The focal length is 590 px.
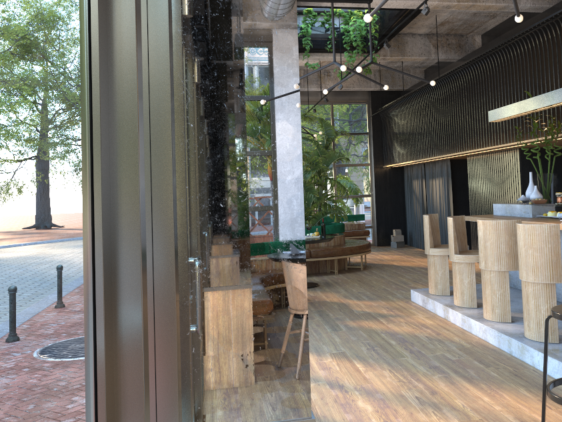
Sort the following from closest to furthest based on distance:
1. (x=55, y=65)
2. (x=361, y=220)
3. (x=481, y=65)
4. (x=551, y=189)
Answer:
(x=55, y=65) → (x=551, y=189) → (x=481, y=65) → (x=361, y=220)

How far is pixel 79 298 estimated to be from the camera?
2.73 feet

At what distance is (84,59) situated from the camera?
0.88 m

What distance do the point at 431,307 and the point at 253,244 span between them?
217 inches

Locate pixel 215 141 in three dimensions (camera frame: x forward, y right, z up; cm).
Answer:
(180, -20, 21)

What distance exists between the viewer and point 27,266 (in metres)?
0.62

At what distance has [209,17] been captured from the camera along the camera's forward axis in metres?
1.79

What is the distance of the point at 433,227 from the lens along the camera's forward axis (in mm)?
7461

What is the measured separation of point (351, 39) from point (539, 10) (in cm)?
339

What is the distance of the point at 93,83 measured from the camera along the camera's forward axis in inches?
36.2

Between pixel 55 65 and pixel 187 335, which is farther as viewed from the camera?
pixel 187 335

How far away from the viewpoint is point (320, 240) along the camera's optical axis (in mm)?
8923

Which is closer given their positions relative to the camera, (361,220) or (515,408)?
(515,408)

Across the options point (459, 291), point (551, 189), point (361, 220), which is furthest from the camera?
point (361, 220)

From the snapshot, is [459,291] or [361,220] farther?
[361,220]

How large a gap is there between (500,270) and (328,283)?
4306mm

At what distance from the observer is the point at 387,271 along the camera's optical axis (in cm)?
1052

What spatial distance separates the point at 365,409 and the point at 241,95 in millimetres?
2869

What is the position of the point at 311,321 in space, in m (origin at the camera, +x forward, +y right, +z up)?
(6.85, 0.35, -1.24)

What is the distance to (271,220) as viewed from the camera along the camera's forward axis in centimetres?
182

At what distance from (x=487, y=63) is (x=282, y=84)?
7970 mm

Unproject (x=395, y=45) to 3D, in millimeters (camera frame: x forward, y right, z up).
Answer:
(10985, 2165, 3158)

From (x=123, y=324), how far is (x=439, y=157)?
1085cm
